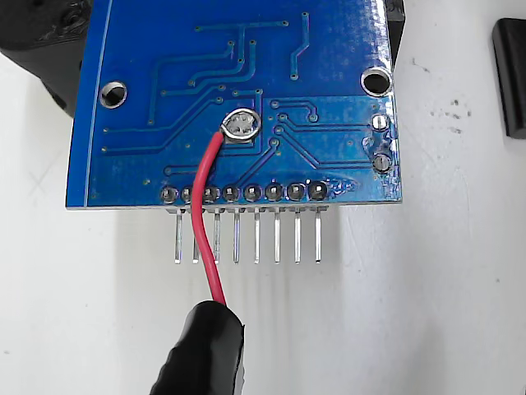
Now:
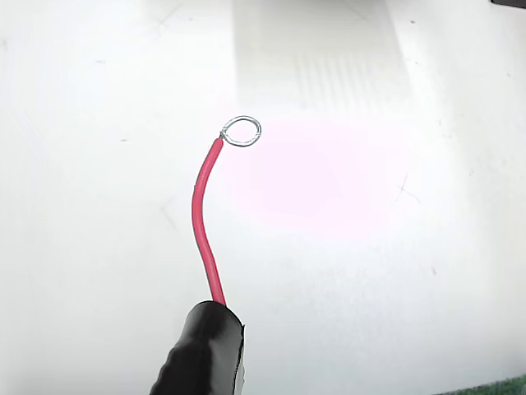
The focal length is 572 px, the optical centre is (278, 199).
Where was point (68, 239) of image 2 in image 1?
out of view
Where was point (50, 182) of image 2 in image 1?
out of view
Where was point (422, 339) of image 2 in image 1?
out of view
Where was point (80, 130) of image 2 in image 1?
out of view
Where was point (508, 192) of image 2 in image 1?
out of view
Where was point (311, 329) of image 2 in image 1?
out of view
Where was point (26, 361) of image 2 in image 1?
out of view
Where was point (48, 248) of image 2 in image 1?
out of view
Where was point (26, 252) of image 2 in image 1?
out of view
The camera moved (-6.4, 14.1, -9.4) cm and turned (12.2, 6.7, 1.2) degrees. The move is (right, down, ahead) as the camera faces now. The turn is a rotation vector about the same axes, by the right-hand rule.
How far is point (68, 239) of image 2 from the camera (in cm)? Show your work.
Match in image 1: out of view, so can't triangulate
Estimated depth ≈ 24.6 cm
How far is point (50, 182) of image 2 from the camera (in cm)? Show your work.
Match in image 1: out of view, so can't triangulate
Estimated depth ≈ 25.7 cm
